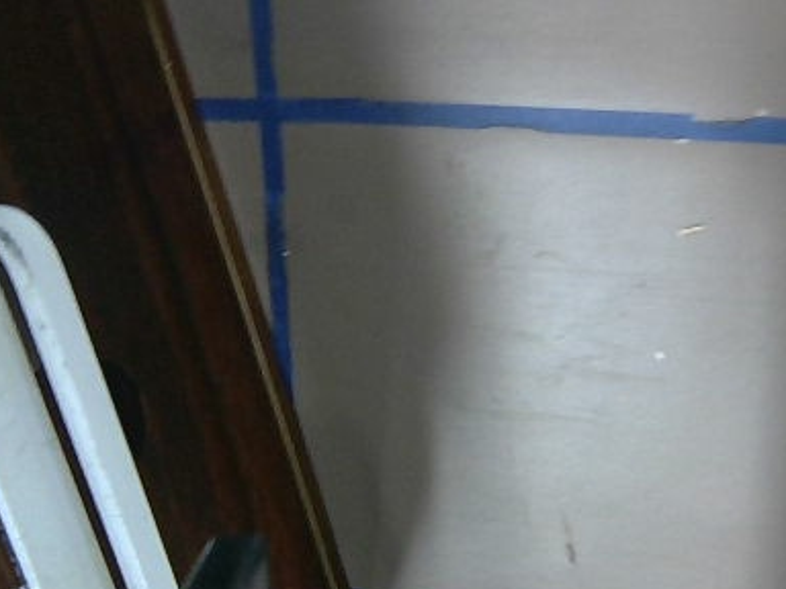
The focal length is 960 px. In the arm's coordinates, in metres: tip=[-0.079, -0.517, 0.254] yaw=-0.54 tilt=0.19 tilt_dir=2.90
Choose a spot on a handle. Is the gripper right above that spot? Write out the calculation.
Handle: at (7, 428)
Going straight down, the gripper lands at: (633, 267)
Error right in the picture ~ -0.168 m
Error up in the picture ~ -0.020 m
Picture right, in the arm's axes = (cos(yaw), sin(yaw)) = (cos(-0.54), sin(-0.54)) = (0.858, -0.514)
Picture up, in the arm's axes = (-sin(yaw), cos(yaw)) = (0.514, 0.858)
Move = error right * picture right + error up * picture up = -0.168 * (0.858, -0.514) + (-0.020) * (0.514, 0.858) = (-0.154, 0.069) m
New position = tip + move = (-0.079, -0.517) + (-0.154, 0.069) = (-0.233, -0.448) m
Distance to move = sqrt((-0.154)**2 + 0.069**2) = 0.169 m
Lined up (within 0.02 m)? 0.169 >= 0.02, so no
